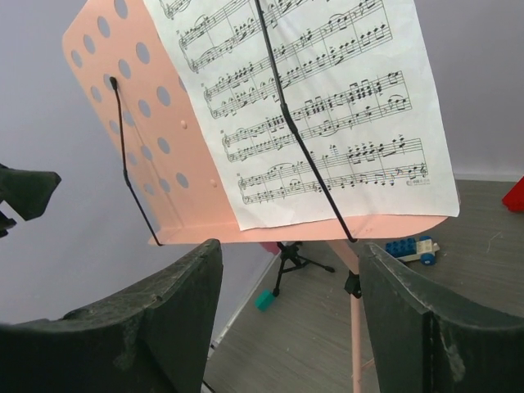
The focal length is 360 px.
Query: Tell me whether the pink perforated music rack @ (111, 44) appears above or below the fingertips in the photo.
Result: In the photo, the pink perforated music rack @ (111, 44) is above the fingertips.
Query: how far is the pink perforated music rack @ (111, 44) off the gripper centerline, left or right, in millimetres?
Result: Looks like 184 mm to the left.
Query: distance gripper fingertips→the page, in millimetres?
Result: Close to 135 mm.
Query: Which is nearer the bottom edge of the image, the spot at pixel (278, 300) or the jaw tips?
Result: The spot at pixel (278, 300) is nearer the bottom of the image than the jaw tips.
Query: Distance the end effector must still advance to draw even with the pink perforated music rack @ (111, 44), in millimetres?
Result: Approximately 268 mm.
